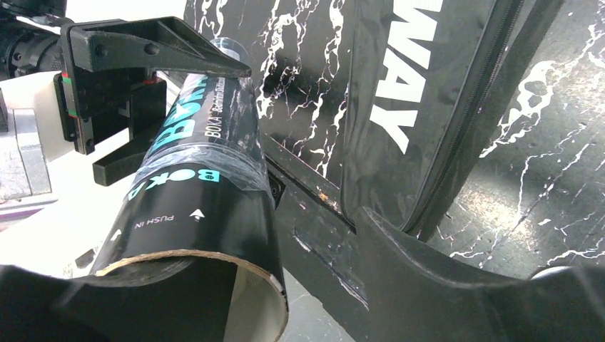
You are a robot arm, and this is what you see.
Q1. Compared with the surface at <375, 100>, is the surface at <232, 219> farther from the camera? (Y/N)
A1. N

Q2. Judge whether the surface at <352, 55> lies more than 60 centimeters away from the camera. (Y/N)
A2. N

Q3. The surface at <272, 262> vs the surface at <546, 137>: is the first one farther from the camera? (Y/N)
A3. N

